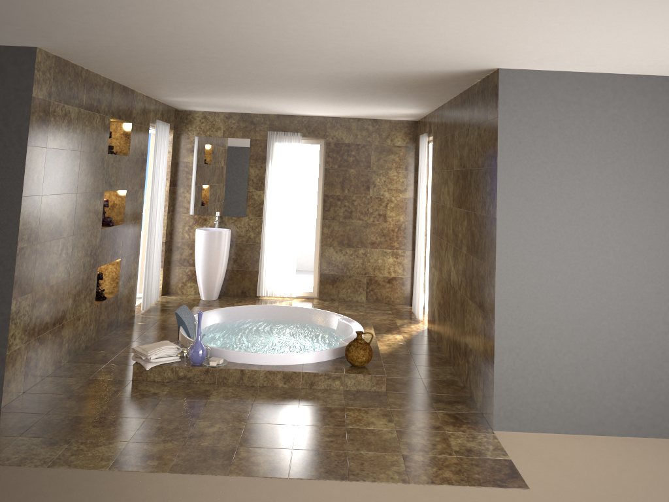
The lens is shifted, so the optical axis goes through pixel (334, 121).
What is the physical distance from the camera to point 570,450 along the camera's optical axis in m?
3.61

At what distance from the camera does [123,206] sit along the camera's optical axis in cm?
597

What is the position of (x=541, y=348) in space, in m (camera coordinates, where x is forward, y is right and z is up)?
(3.89, 1.42, -1.56)

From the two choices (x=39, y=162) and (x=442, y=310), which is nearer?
(x=39, y=162)

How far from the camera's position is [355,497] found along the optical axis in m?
2.96

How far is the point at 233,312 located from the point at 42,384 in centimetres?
215

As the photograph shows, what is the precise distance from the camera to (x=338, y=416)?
13.0 feet

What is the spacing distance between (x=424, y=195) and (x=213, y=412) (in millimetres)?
3720

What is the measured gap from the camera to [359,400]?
4.25 m

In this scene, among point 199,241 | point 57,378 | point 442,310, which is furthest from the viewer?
point 199,241

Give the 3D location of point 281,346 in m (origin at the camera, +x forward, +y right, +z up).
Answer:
(5.23, -0.49, -2.09)

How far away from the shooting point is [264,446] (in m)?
3.47

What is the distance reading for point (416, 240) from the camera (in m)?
7.22

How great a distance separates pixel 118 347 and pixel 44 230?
1592 millimetres

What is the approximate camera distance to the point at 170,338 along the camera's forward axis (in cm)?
517

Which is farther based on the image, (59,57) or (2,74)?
(59,57)

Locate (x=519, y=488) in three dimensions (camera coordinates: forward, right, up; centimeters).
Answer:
(312, 102, -203)

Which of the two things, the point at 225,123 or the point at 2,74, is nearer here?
the point at 2,74

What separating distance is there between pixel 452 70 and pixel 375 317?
12.4 ft

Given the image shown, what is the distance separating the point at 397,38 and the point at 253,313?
406 cm

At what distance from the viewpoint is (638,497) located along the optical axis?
3088 mm

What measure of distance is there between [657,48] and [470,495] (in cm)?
272

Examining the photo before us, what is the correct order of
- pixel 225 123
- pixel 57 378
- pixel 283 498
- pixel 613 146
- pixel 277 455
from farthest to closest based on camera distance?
pixel 225 123
pixel 57 378
pixel 613 146
pixel 277 455
pixel 283 498
